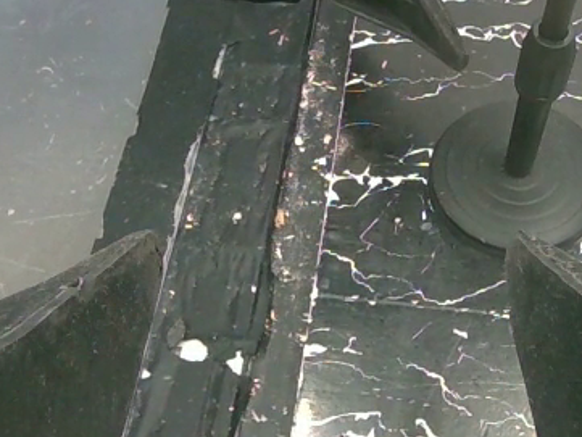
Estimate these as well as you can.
[request] Is it more than 710 millimetres from the camera to the surface at [397, 413]? True or false?
[reply] false
[request] What distance separates the surface at [29, 239] from the camera, in millimeters? Roughly is fine.
[reply] 453 millimetres
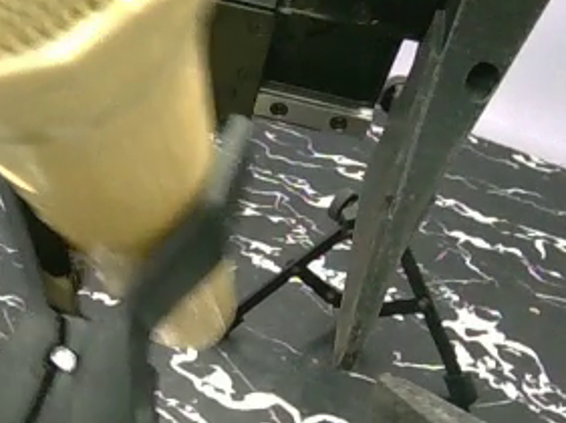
[request] Is it more than 300 millimetres from the camera to the surface at [174, 262]? True or false?
[reply] false
[request] What distance separates the surface at [238, 283] from the camera, in millimeters? Roughly is fine.
[reply] 553 millimetres
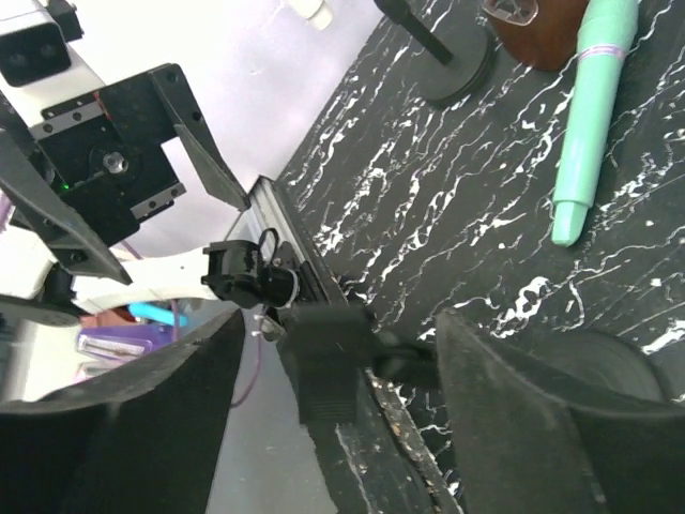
[request] Is it more than 900 millimetres from the camera to the surface at [375, 156]? True or false?
[reply] false
[request] What distance separates the surface at [39, 64] from the camera, in millimeters? Roughly is fine.
[reply] 265 millimetres
